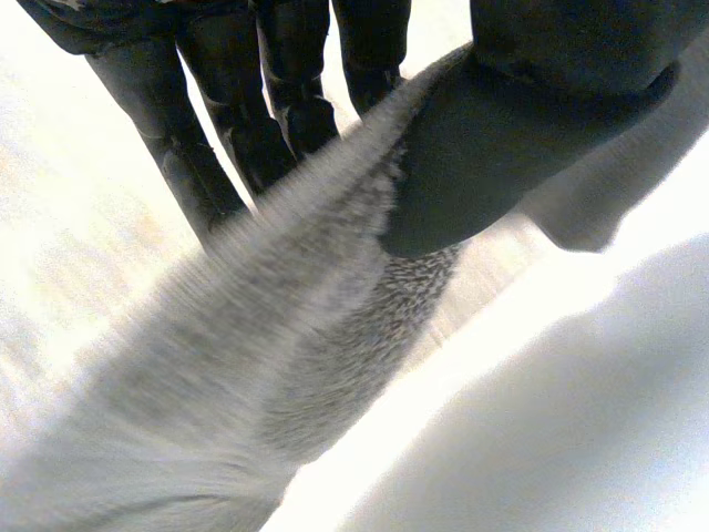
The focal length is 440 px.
What is the depth value of the point at x=144, y=164 in cm?
60.5 cm
I need to know which of the point at x=26, y=350 and the point at x=536, y=236 is farther from the camera.
The point at x=536, y=236
Find out if the point at x=84, y=282 is farther than 100 cm from the camera
Reply YES or NO.
NO
Work out how far the point at x=1, y=318 is from the camera's viewpoint. Report lengths in cm.
55.4 cm
What distance is the point at x=105, y=320 from the camera at in cm?
57.9 cm
Checking: how far is the point at x=516, y=339 from my camera right now in cm?
58.7 cm
